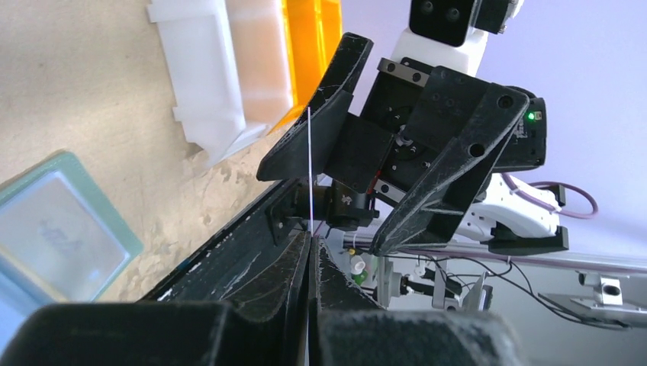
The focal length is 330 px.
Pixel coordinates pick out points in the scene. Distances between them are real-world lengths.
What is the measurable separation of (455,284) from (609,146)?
468mm

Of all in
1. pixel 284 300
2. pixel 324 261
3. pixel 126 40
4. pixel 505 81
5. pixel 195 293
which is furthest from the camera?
pixel 505 81

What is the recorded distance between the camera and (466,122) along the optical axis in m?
0.203

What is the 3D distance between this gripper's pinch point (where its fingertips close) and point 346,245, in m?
0.795

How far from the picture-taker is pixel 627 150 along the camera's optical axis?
2.075 ft

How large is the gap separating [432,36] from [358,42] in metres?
0.051

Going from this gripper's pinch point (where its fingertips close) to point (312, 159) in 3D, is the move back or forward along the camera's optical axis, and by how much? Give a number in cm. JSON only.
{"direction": "forward", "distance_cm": 7.1}

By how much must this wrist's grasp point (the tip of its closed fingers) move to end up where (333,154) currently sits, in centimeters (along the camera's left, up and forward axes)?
(-1.1, 4.8, 9.9)

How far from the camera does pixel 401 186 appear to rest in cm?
23.6

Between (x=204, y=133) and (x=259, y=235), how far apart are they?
0.207m

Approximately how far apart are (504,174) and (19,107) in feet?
1.517

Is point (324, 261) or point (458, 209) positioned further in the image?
point (458, 209)

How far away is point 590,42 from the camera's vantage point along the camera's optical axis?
0.583m

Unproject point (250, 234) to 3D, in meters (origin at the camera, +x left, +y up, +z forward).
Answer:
(0.111, -0.069, 0.469)

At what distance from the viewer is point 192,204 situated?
1.180 feet

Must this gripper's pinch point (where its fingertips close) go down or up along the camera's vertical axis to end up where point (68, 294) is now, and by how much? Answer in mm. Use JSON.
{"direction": "down", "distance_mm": 55}

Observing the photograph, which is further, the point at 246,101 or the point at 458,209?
the point at 246,101

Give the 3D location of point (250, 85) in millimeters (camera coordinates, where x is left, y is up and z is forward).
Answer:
(97, 125, 407)

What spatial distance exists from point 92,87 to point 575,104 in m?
0.766

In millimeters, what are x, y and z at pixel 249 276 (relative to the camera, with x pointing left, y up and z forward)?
(112, -128, 464)

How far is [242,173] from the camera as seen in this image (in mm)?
450

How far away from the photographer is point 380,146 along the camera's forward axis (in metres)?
0.230

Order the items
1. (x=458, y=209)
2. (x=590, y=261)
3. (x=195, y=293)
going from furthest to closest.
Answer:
(x=590, y=261), (x=195, y=293), (x=458, y=209)

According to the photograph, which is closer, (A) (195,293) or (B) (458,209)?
(B) (458,209)

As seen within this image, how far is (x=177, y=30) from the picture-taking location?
0.293 m

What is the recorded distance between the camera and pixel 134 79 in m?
0.283

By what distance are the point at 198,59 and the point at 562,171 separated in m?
0.729
